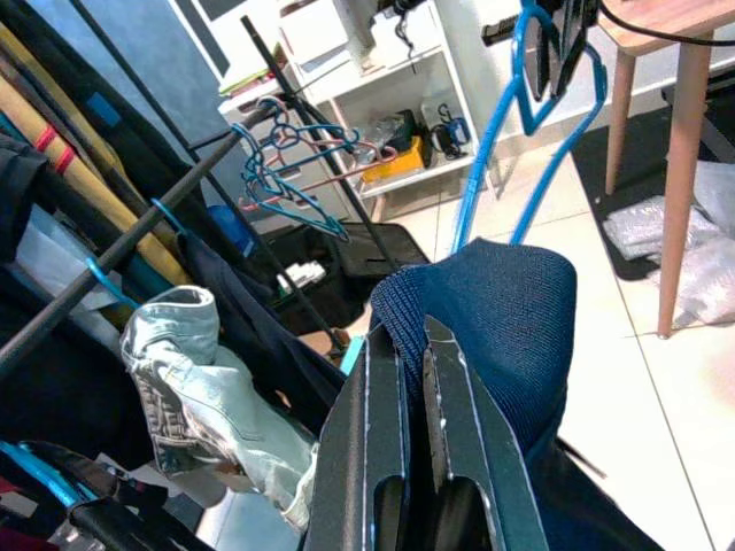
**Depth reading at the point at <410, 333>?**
about 8.9 cm

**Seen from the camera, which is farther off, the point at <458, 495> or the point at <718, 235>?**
the point at <718, 235>

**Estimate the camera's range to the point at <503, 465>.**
about 6.5 cm

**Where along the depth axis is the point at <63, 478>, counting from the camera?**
about 40.5 cm

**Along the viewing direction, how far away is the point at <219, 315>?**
about 55.8 cm

